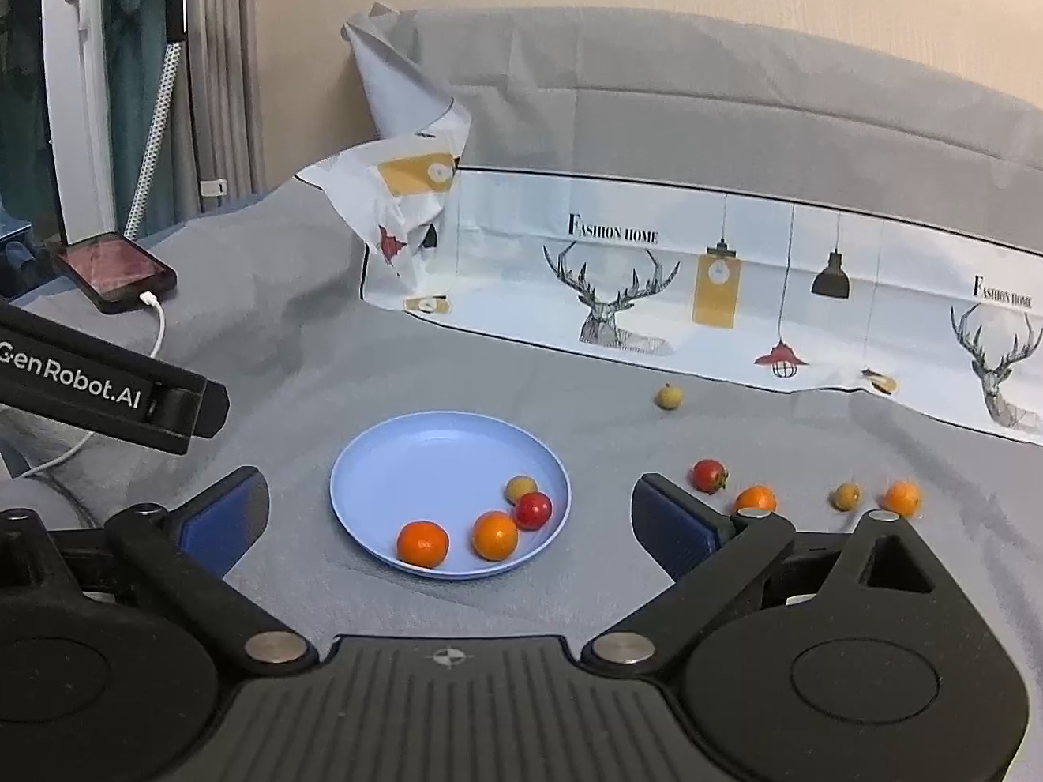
<question>If objects were handed over in order from the top of the image to the bottom, which of the orange at (x=493, y=536) or the small yellow-green fruit at (x=669, y=397) would be handed over first?</question>
<answer>The small yellow-green fruit.</answer>
<question>Someone meant to say 'the right one' of the small yellow-green fruit at (x=669, y=397) and the orange at (x=493, y=536), as the camera sees them, but said 'the left one' by mistake. Which did they intend, the orange at (x=493, y=536) or the small yellow-green fruit at (x=669, y=397)?</question>
<answer>The small yellow-green fruit.</answer>
<question>Which way, leftward or rightward in the camera's view, must the orange at (x=493, y=536) be slid to knock into the small yellow-green fruit at (x=669, y=397)?</question>
<answer>Rightward.</answer>
